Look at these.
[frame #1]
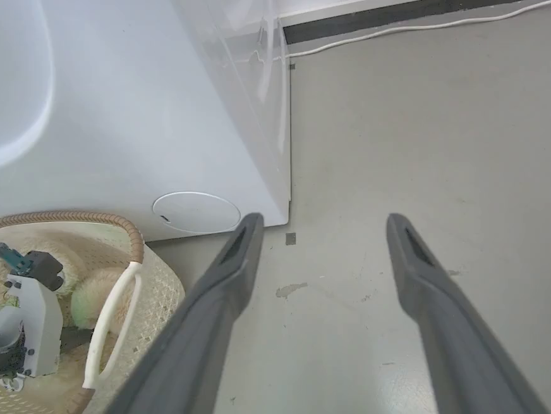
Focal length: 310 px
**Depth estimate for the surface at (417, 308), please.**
0.082 m.

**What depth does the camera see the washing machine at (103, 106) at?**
The washing machine at (103, 106) sits about 0.285 m away.

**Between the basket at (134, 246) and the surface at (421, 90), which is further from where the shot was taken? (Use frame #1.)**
The surface at (421, 90) lies farther out.

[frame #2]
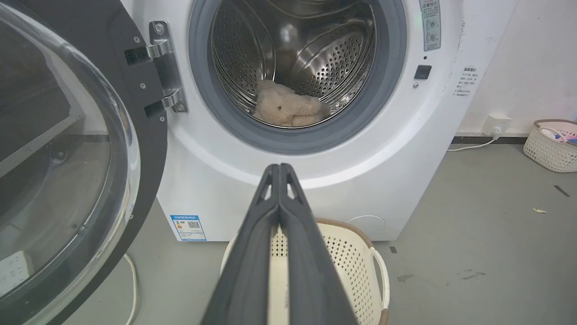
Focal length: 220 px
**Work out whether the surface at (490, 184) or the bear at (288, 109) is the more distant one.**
Probably the surface at (490, 184).

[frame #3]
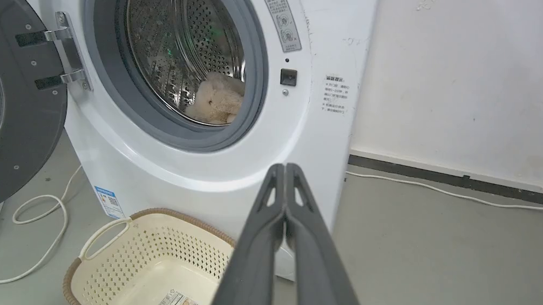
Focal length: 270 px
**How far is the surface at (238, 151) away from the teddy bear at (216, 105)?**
Estimated: 0.201 m.

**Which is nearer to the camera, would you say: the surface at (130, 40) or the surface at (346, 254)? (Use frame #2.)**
The closer one is the surface at (130, 40).

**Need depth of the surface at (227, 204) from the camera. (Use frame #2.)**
I'd say 0.505 m.

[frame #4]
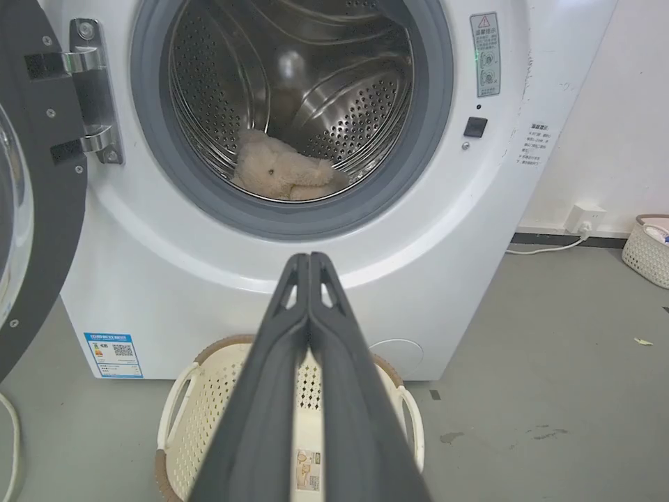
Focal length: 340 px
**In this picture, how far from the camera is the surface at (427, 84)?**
0.360 m or so.

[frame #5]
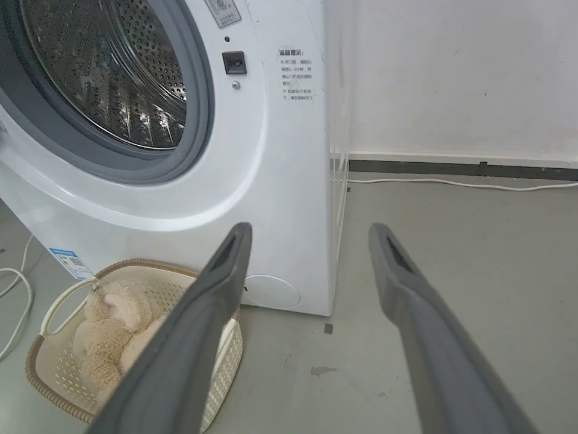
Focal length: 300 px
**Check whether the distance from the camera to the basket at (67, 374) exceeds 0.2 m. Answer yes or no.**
yes

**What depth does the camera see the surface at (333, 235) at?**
Somewhere near 0.451 m.

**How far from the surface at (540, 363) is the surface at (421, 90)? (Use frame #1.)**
0.486 m or so.

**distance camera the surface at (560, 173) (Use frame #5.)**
It's roughly 0.783 m from the lens.

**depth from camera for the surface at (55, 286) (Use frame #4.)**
The camera is 0.324 m from the surface at (55, 286).

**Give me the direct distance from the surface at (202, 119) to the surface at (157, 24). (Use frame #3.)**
Just about 0.222 m.

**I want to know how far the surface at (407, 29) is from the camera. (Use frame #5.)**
Close to 0.662 m.

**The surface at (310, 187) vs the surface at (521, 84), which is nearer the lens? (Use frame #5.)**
The surface at (310, 187) is in front.

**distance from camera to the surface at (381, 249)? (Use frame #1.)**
I'd say 0.431 m.

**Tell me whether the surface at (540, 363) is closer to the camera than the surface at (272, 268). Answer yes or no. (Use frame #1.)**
yes

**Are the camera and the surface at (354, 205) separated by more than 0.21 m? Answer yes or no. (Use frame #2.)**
yes

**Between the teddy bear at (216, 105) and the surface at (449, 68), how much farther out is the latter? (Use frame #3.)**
0.100 m more distance.

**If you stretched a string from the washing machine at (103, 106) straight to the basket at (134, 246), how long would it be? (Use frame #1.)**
The distance is about 0.146 m.

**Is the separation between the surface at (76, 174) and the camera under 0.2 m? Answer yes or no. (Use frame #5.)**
no

